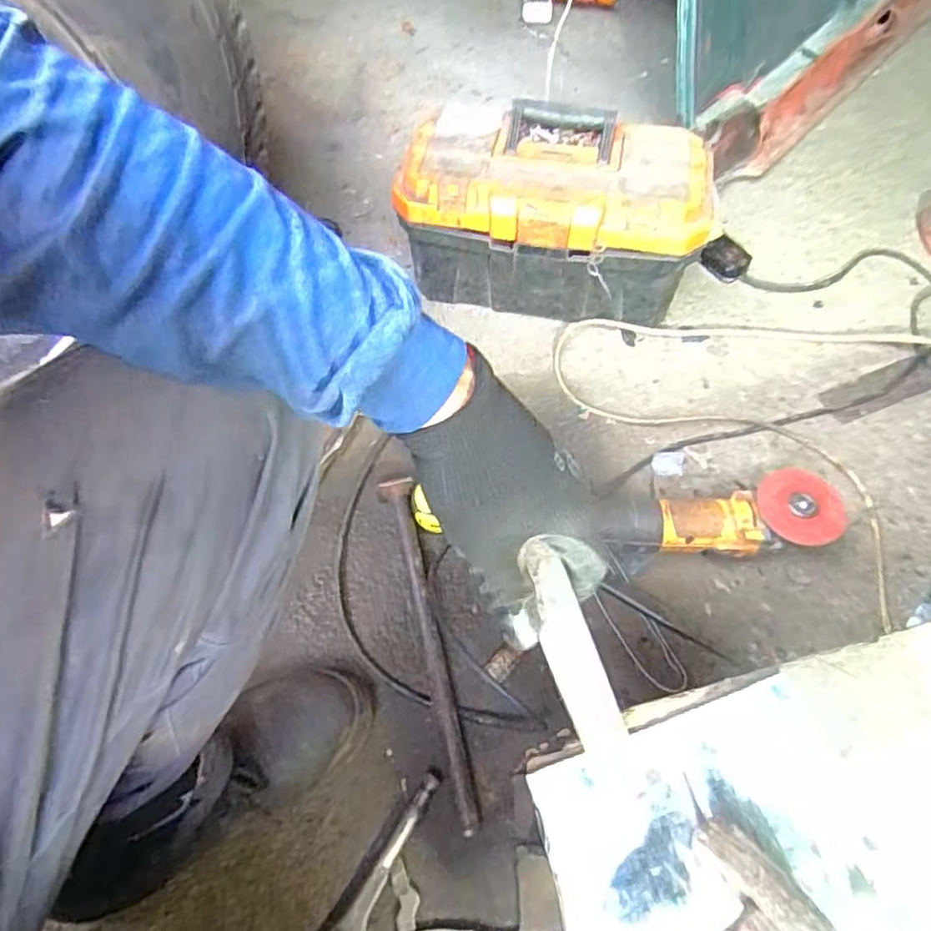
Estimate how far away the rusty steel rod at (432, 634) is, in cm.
67.1
